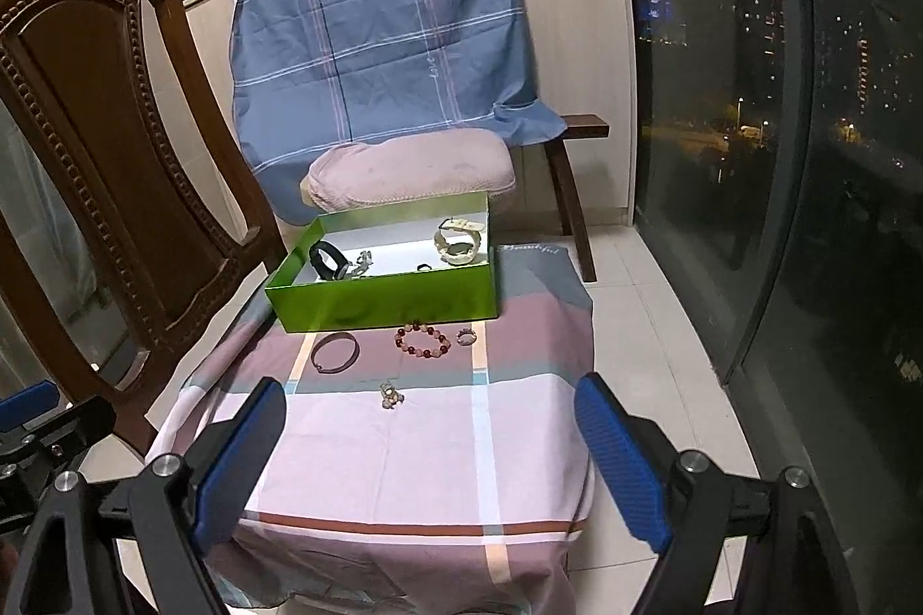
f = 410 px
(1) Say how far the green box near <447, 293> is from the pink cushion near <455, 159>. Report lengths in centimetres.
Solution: 36.6 centimetres
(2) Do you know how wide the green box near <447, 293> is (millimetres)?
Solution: 302 millimetres
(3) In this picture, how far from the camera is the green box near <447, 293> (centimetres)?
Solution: 44.3 centimetres
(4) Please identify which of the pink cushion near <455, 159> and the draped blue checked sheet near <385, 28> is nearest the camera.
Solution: The pink cushion
